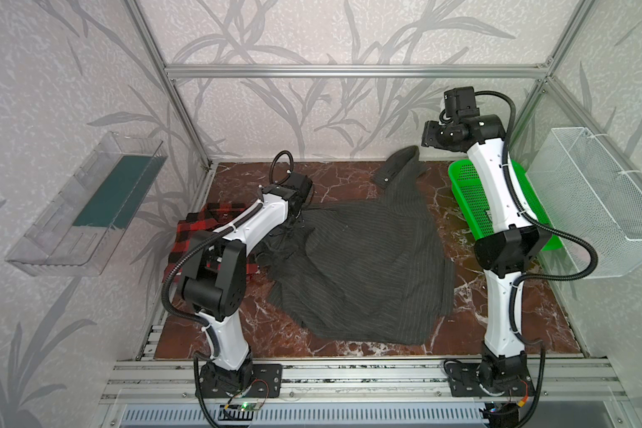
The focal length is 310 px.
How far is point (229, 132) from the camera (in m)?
1.19
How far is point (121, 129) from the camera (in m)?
0.82
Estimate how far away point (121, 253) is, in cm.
81.7
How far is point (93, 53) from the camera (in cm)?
72.6
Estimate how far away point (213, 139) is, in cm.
121.1
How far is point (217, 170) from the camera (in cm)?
123.3
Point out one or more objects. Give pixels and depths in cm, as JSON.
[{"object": "aluminium horizontal frame bar", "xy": [174, 73], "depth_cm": 96.7}]
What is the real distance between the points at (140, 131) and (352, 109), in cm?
67.0
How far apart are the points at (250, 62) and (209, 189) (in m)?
0.50
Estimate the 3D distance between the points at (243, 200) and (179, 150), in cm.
28.8
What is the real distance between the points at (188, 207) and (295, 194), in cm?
66.3
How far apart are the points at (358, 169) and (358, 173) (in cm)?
2.3
